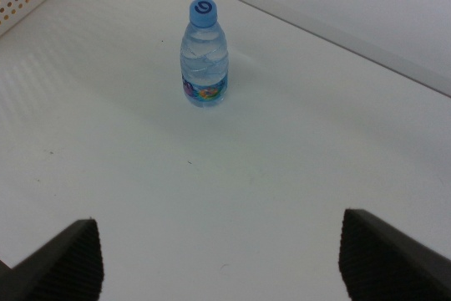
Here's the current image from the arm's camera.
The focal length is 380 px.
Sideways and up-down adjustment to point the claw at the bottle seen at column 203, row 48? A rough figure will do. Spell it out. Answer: left: one centimetre, up: three centimetres
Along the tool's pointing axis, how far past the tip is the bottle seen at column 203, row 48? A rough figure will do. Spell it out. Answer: thirty-nine centimetres
